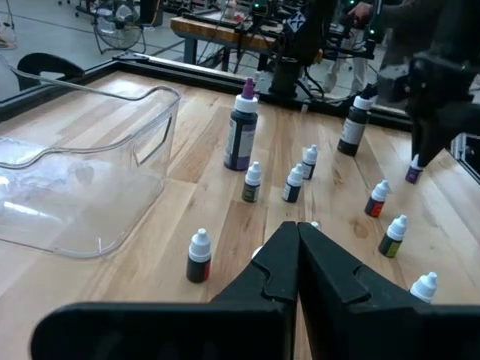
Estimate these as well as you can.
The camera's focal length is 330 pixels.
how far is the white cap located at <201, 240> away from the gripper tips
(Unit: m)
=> 0.156 meters
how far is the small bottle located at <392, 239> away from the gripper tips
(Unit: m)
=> 0.252 meters
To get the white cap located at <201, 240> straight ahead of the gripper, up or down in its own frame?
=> down
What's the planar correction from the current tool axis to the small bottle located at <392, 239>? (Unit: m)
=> right 0.113 meters, down 0.112 meters
